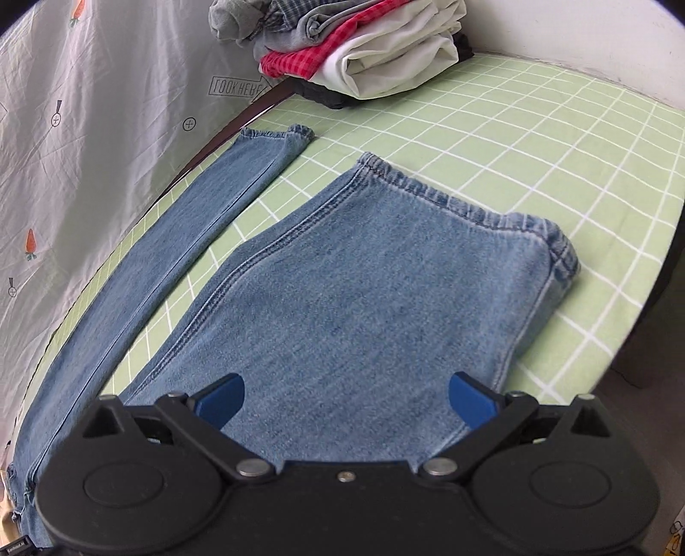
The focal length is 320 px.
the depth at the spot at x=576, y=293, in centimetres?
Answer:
approximately 15.0 centimetres
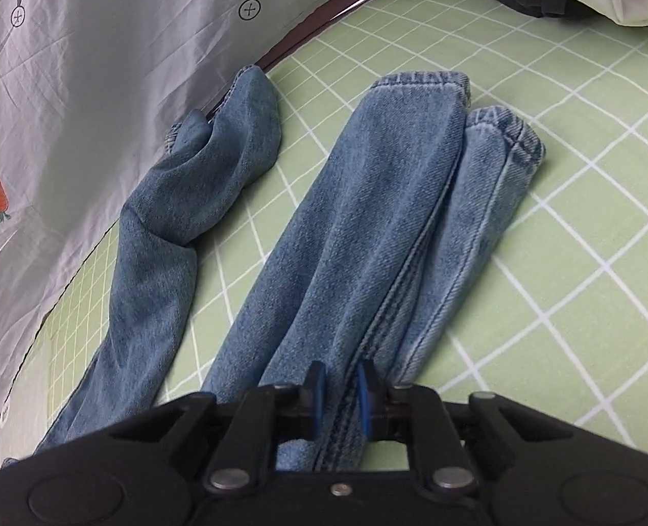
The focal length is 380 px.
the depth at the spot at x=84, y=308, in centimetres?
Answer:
approximately 43.0 centimetres
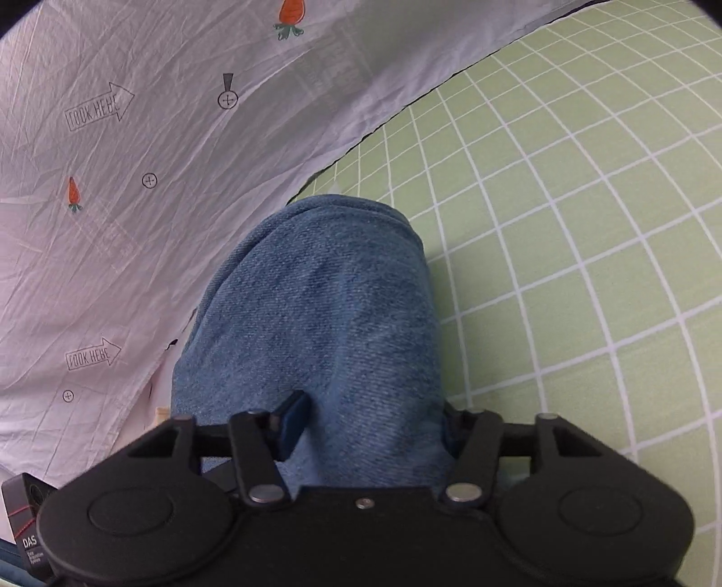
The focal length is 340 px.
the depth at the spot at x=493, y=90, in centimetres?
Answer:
approximately 22.8 centimetres
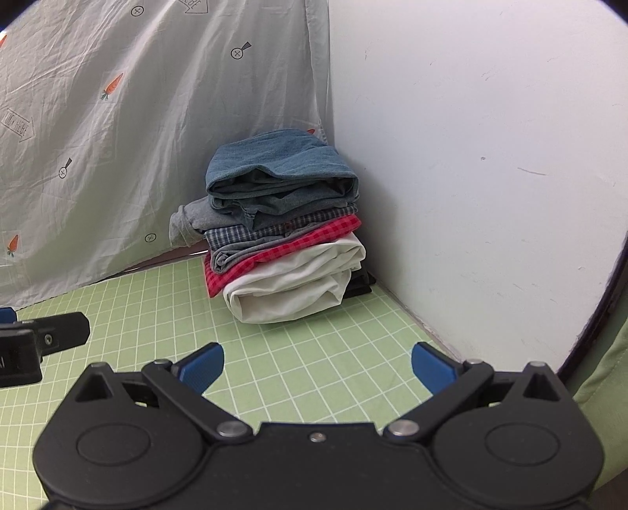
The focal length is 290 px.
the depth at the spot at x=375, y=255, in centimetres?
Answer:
approximately 59.4 centimetres
